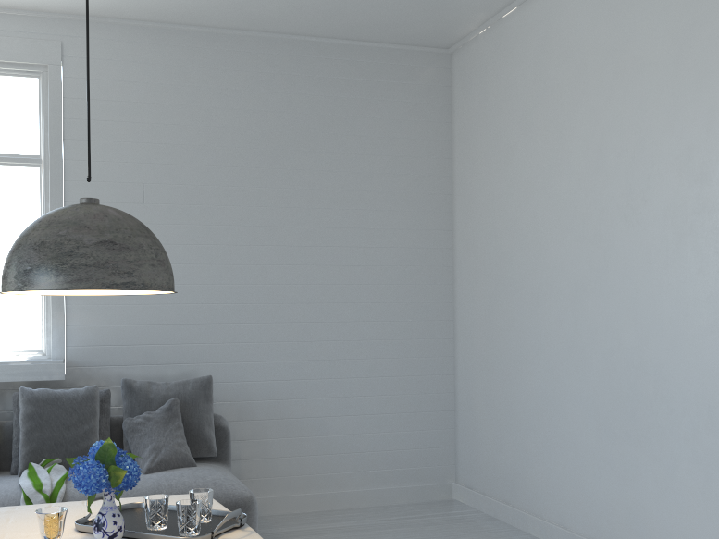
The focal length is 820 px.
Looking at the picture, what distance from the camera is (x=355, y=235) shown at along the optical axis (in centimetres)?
653

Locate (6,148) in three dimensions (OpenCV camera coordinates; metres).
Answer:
(-2.50, -0.86, 5.76)

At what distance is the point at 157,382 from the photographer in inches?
220

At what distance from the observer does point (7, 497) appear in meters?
4.45

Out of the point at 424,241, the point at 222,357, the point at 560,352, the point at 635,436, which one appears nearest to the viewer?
the point at 635,436

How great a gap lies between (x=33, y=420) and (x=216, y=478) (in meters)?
1.23

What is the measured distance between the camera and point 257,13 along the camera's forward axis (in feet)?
19.6

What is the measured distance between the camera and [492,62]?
20.4 ft

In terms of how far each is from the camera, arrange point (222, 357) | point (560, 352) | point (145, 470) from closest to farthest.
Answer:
point (145, 470)
point (560, 352)
point (222, 357)

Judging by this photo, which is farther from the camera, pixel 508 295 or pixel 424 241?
pixel 424 241

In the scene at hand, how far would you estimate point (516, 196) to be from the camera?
5860 millimetres

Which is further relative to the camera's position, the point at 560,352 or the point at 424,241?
the point at 424,241

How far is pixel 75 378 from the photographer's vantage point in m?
5.75

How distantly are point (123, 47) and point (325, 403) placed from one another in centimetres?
306

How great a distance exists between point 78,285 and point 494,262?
13.3ft

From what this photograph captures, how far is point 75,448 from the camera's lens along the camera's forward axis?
16.6 feet

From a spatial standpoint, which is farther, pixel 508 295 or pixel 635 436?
pixel 508 295

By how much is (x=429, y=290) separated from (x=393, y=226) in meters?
0.61

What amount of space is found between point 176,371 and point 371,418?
159 centimetres

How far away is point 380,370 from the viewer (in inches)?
257

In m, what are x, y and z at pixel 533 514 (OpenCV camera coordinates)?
(1.19, 1.67, 5.57)

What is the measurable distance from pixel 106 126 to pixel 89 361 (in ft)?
5.59

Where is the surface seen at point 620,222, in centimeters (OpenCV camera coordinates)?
(148, -27, 478)
